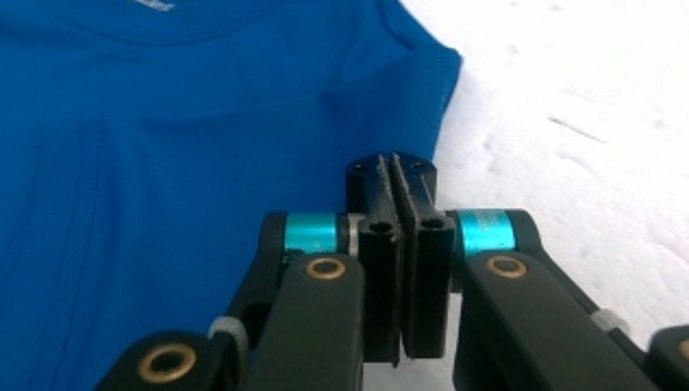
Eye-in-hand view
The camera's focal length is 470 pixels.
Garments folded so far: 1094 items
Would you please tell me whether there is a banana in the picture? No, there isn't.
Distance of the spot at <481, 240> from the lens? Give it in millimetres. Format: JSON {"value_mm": 84}
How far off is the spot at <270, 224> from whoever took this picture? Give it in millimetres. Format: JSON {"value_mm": 90}
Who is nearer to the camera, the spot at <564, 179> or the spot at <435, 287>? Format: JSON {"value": "spot at <435, 287>"}
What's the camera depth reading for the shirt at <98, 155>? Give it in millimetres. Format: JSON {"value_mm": 138}
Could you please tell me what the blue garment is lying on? The blue garment is lying on a white surface.
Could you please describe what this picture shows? A black robotic gripper with teal accents is held closed over a blue garment lying on a white surface.
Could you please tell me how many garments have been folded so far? So far, 1094 garments have been folded.
